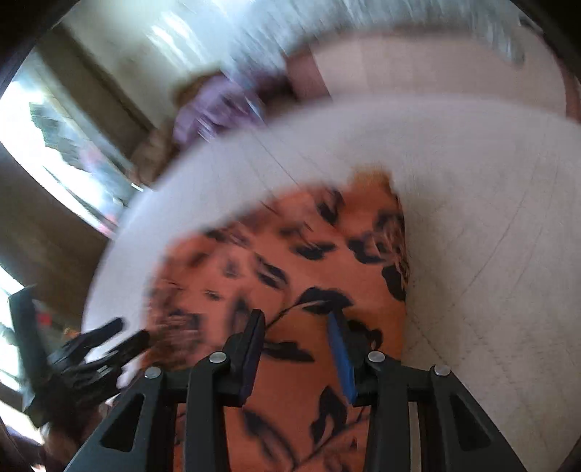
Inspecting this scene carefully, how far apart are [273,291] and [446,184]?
0.636 ft

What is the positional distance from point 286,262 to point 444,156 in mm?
218

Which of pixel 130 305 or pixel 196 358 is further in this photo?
pixel 130 305

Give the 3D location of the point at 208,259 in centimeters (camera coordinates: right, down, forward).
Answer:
(-7.1, 0.5, 18.0)

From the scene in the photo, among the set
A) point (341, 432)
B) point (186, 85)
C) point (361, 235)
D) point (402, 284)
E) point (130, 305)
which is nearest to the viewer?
point (341, 432)

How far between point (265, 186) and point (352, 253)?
19.0cm

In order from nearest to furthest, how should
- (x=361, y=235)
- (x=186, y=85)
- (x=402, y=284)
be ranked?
1. (x=402, y=284)
2. (x=361, y=235)
3. (x=186, y=85)

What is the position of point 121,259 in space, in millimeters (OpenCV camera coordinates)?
(-394, 13, 401)

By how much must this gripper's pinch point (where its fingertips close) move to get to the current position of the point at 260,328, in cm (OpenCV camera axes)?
(-1.7, 0.1, -2.3)

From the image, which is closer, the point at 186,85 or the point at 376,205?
the point at 376,205

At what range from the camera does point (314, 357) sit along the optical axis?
107 millimetres

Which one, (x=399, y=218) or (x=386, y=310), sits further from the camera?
(x=399, y=218)

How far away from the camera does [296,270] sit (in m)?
0.137

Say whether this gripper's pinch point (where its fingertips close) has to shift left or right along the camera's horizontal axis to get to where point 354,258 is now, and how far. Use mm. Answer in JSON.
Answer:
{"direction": "right", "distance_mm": 35}

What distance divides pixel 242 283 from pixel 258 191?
0.169 metres

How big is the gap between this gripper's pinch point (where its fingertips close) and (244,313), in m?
0.033

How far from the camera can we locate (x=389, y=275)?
120mm

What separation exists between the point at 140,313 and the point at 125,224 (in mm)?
409

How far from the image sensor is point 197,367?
0.069m

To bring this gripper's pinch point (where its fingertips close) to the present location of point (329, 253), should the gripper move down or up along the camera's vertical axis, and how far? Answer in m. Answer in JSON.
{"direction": "up", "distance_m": 0.036}

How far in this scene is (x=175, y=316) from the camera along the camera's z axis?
0.161 meters

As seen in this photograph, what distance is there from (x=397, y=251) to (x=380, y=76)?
15.93 inches

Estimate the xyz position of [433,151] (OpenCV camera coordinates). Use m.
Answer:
(0.163, -0.120, 0.205)

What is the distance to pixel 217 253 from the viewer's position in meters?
0.178

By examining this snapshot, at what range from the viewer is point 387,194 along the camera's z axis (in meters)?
0.150

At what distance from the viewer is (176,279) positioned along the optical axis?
182mm

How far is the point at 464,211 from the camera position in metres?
0.157
